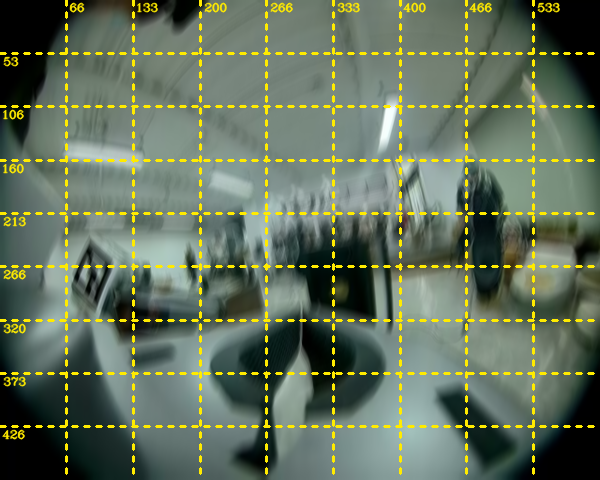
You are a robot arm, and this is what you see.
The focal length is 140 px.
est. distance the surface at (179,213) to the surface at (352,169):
5.7 m.
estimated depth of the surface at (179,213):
4.0 m.
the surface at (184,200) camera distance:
3.4 m.
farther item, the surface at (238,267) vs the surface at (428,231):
The surface at (238,267).
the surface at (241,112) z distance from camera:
1.4 m.
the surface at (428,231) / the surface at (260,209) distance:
5.1 m.
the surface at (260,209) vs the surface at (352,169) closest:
The surface at (352,169).
